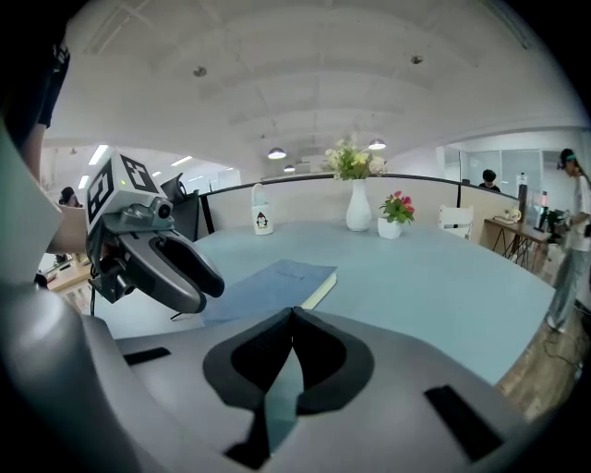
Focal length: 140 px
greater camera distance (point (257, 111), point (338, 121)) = point (338, 121)
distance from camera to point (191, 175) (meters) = 4.17
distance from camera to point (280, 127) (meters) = 3.64
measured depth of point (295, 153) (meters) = 5.28
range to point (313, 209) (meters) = 0.76
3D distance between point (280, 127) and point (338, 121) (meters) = 1.84
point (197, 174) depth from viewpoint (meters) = 4.17
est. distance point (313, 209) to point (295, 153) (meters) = 5.66
